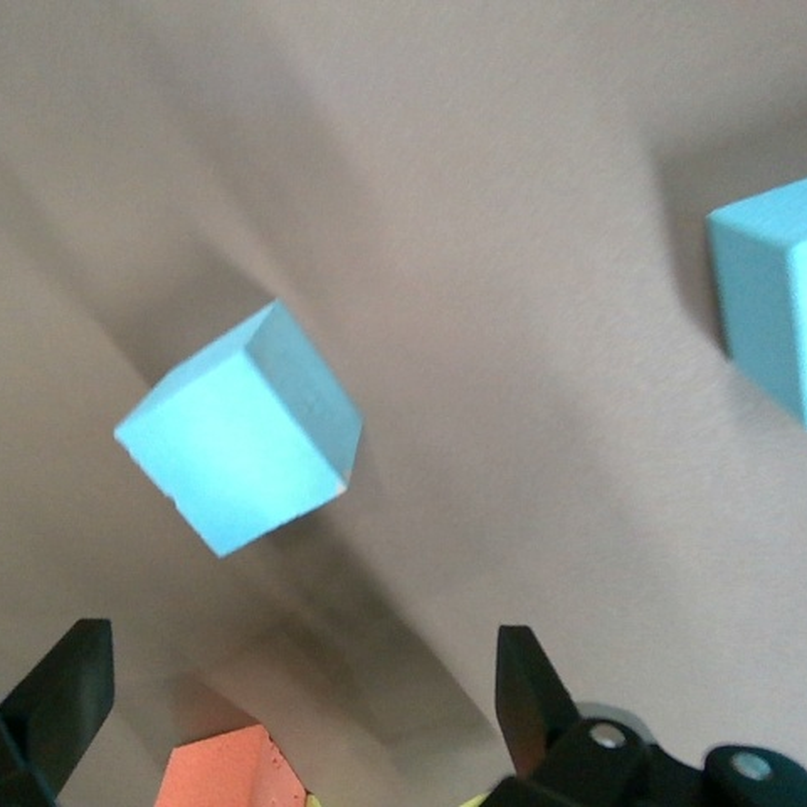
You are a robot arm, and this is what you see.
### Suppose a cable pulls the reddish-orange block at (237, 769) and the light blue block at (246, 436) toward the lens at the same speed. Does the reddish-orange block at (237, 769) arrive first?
no

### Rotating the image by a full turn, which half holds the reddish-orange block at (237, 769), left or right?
left

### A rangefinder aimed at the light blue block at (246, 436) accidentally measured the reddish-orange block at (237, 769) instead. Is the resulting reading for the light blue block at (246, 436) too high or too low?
too high

